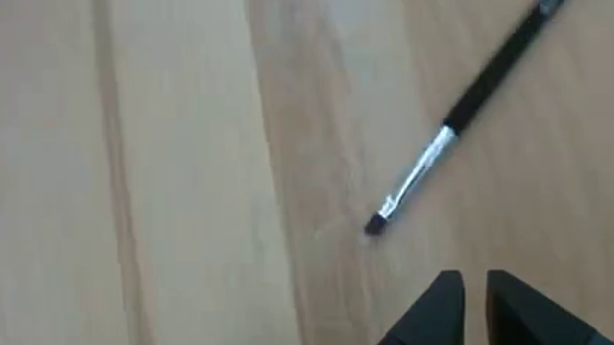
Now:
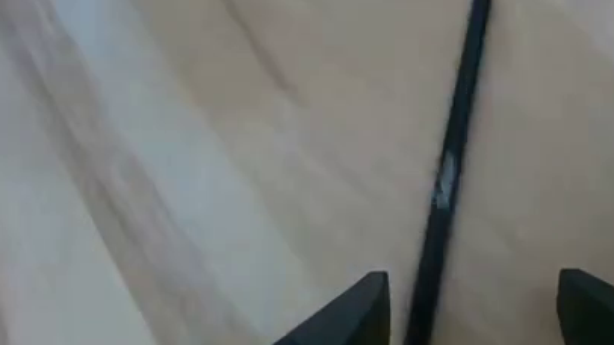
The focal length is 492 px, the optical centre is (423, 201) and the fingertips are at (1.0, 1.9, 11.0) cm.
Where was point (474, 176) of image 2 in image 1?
[577, 12]
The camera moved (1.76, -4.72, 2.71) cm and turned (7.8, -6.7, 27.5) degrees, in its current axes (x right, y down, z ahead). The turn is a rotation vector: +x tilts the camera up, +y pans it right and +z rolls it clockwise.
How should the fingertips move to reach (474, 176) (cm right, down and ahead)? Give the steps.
In image 1: (577, 12)
Lens distortion: small
With the camera's turn undone = (577, 12) rotated by (-7.8, 6.7, -27.5) degrees = (542, 17)
Shift in y = 17 − 176 = -159 px
Pixels from centre = 17 − 201 = -184 px
Depth = (focal length × move down − pixels from centre × move ahead) ÷ shift = (492 × (-4.72) − (-184) × 2.71) ÷ (-159) = (-2322.24 − (-498.64)) ÷ (-159) = -1823.6 ÷ (-159) = 11.5 cm
Right of the camera = (x − centre x) × depth ÷ focal length = (474 − 423) × 11.5 ÷ 492 = 1.2 cm
Down from the camera = (y − centre y) × depth ÷ focal length = (176 − 201) × 11.5 ÷ 492 = -0.6 cm
Offset = (right, down, depth) − fingertips = (1.2, -0.6, 11.5) − (1.0, 1.9, 11.0) = (0.2, -2.5, 0.5) cm
If I closed now, would that point be between the fingertips? no
